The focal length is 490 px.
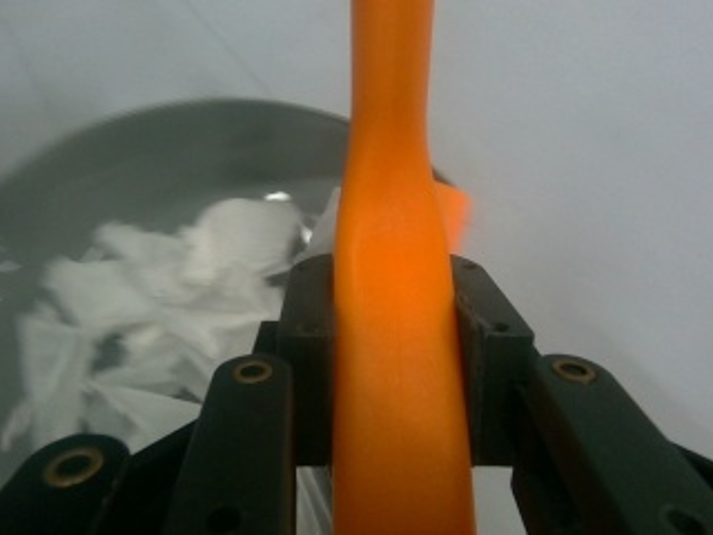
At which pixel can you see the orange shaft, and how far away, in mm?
(399, 335), 82 mm

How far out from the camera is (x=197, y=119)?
21.3 cm

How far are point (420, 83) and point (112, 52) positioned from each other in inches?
8.81

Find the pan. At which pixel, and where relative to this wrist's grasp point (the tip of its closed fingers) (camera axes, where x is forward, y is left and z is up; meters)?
[145, 177], offset (0.093, 0.096, 0.045)

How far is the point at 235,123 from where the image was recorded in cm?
21.3

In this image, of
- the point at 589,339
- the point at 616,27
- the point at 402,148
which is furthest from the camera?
the point at 616,27

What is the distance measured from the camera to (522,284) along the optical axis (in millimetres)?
171

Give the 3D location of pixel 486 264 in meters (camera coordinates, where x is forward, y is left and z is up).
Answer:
(0.176, -0.047, 0.001)

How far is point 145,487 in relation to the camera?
61mm

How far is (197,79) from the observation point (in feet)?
0.778

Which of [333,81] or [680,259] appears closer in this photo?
[680,259]

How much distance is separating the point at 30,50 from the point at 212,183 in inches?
6.11

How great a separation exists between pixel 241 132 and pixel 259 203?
0.039m

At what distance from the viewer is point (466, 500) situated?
73 millimetres

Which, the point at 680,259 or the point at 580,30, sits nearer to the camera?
the point at 680,259

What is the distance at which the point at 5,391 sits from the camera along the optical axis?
175 millimetres

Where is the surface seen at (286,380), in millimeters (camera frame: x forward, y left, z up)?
(69, 10, -16)

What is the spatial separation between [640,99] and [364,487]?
20.3 centimetres

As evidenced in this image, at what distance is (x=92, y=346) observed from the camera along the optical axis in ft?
0.572
